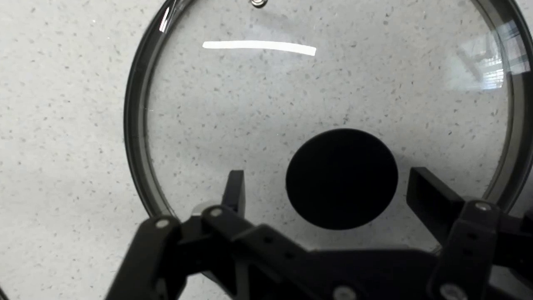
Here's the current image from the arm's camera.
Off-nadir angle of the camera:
19°
